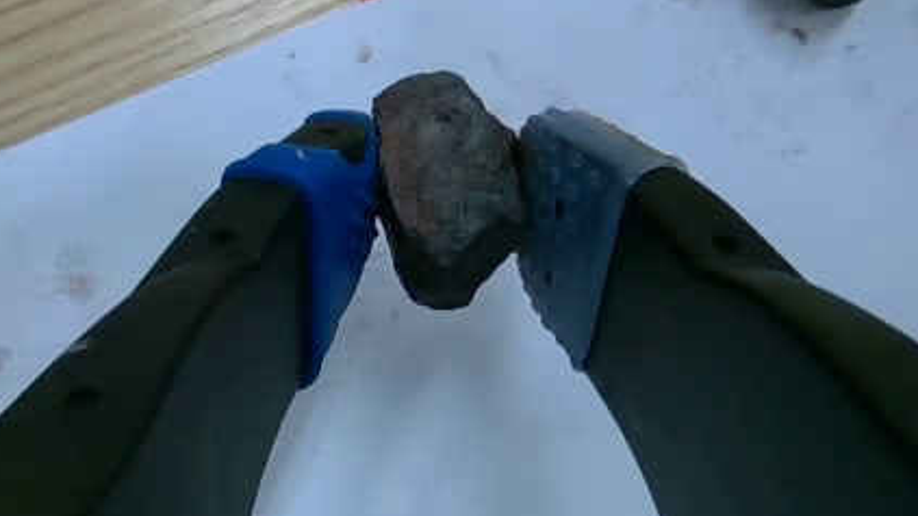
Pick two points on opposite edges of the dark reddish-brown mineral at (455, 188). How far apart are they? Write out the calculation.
Actual span ≈ 2.1 cm
Edges: (381, 197), (519, 182)
Span in pixels = √((519 - 381)² + (197 - 182)²) = 139 px
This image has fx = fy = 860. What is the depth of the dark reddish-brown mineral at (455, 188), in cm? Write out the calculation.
Distance from the camera = focal length × actual span / span in pixels = 860 × 2.1 / 139 = 13.0 cm
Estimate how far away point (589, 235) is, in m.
0.117
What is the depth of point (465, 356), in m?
0.143
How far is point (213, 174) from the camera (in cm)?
14.4
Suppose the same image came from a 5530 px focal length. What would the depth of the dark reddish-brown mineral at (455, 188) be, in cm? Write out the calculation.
Distance from the camera = focal length × actual span / span in pixels = 5530 × 2.1 / 139 = 83.5 cm
